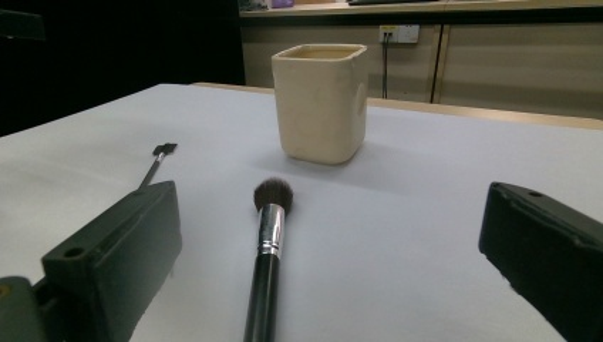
- wondering how long the beige square cup at pixel (319, 70) is
- It comes to about 5.2 in.
- How wide do my fingers need to spread to hold the beige square cup at pixel (319, 70)?
- Around 3.7 in, I'd say.
- How far back from the lens is the beige square cup at pixel (319, 70)?
- Around 10.8 in.
- Work out how far the black-handled makeup brush at pixel (273, 195) is from the camera's viewpoint.
- Somewhere near 9.8 in.
